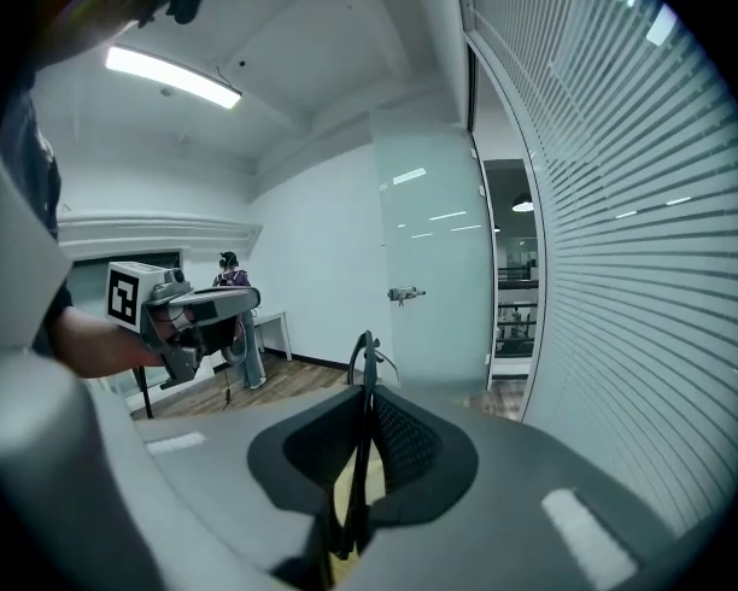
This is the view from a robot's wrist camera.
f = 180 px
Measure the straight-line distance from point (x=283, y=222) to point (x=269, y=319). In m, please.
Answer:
1.3
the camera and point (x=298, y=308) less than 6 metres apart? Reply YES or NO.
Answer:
YES
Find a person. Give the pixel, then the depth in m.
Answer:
(x=233, y=279), 1.7 metres
